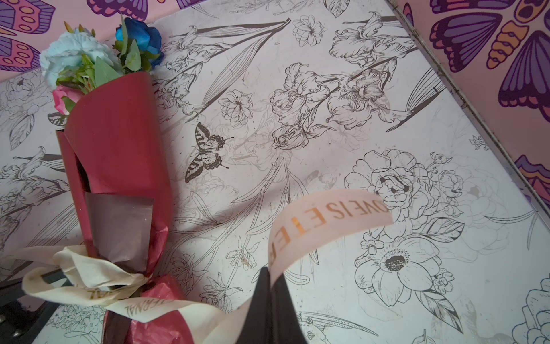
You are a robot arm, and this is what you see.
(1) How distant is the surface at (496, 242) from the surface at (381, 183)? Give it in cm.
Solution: 13.1 cm
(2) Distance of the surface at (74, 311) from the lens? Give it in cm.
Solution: 25.4 cm
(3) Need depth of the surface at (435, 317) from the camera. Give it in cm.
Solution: 20.8 cm
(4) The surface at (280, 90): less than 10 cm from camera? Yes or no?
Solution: No
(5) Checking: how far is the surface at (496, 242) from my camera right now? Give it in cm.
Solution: 22.0 cm
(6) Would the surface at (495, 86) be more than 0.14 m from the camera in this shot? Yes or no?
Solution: Yes
